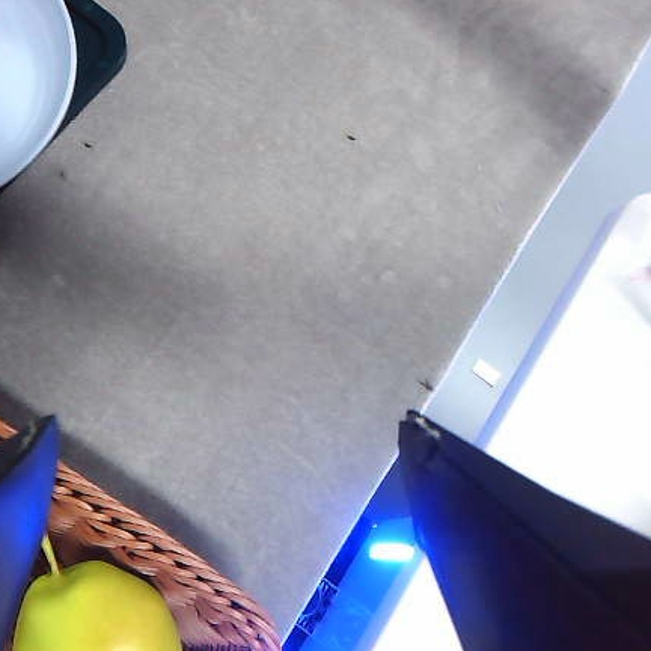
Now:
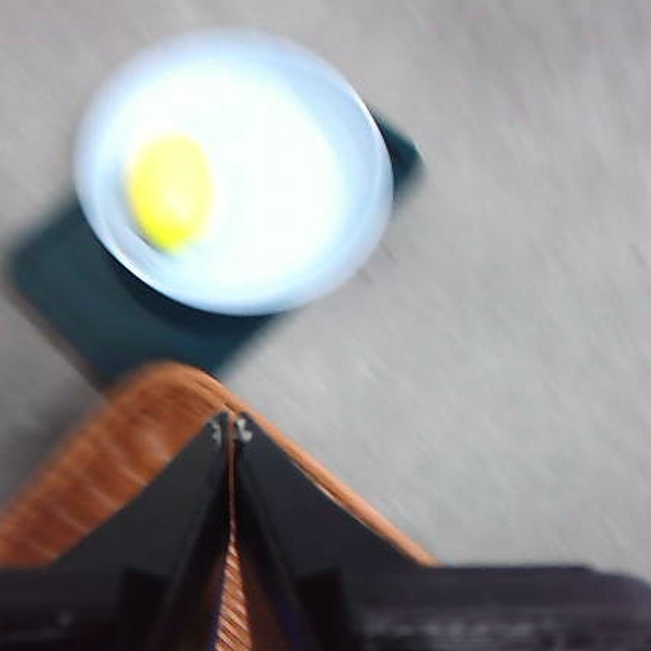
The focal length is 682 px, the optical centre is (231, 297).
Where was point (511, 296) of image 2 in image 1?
[217, 185]
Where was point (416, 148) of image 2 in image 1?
[120, 24]
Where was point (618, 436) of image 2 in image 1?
[316, 325]
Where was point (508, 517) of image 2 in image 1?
[201, 418]
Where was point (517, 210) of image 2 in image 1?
[229, 88]
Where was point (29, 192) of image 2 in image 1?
out of view
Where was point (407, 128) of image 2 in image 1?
out of view
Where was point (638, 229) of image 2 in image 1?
[352, 106]
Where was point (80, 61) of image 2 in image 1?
out of view
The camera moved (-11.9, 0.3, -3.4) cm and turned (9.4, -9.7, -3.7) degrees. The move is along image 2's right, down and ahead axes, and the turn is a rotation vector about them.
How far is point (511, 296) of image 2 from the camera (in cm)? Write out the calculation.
In image 1: (217, 185)
Lens distortion: small
With the camera's turn undone = (217, 185) rotated by (-9.4, 9.7, 3.7) degrees = (336, 301)
Disparity in x = 336 - 511 = -175 px
Pixels from centre = 336 - 231 = 105 px
Depth = (focal length * move right - pixels from centre * move ahead) / disparity = (682 * (-11.9) - 105 * (-3.4)) / (-175) = (-8115.8 - (-357)) / (-175) = -7758.8 / (-175) = 44.3 cm
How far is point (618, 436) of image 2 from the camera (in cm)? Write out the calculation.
In image 1: (316, 325)
Lens distortion: small
With the camera's turn undone = (316, 325) rotated by (-9.4, 9.7, 3.7) degrees = (434, 452)
Disparity in x = 434 - 618 = -184 px
Pixels from centre = 434 - 231 = 203 px
Depth = (focal length * move right - pixels from centre * move ahead) / disparity = (682 * (-11.9) - 203 * (-3.4)) / (-184) = (-8115.8 - (-690.2)) / (-184) = -7425.6 / (-184) = 40.4 cm
